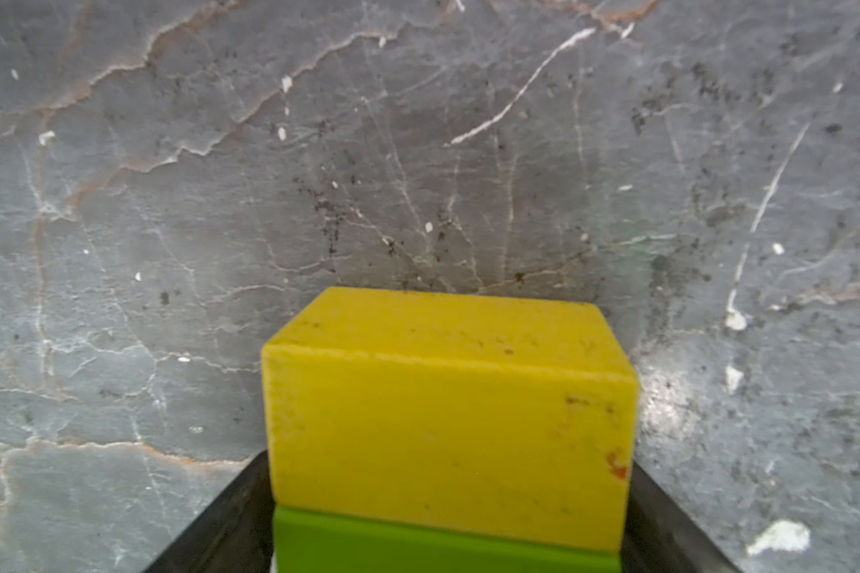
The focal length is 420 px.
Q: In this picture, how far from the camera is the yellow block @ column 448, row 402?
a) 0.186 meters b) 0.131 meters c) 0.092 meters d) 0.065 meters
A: d
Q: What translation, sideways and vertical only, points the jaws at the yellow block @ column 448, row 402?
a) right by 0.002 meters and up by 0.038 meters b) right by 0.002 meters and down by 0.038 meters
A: a
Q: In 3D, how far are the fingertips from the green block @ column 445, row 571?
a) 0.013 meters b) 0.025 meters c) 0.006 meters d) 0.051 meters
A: b
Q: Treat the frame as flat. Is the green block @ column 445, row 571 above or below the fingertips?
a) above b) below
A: b
